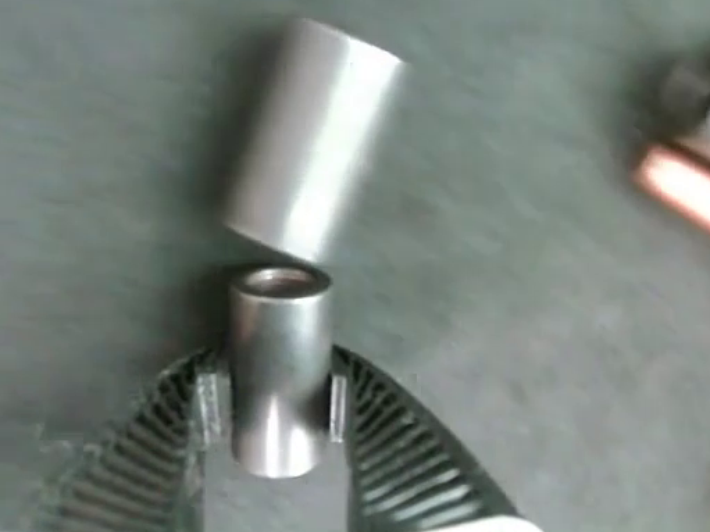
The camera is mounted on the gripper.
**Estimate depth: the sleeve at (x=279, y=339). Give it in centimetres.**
roughly 11 centimetres

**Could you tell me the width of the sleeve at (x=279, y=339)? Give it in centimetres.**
roughly 2 centimetres

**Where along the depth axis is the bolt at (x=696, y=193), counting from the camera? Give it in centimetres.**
roughly 13 centimetres

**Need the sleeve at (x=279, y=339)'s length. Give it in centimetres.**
roughly 4 centimetres

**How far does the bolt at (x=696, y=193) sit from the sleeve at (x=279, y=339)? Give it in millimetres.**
roughly 92 millimetres

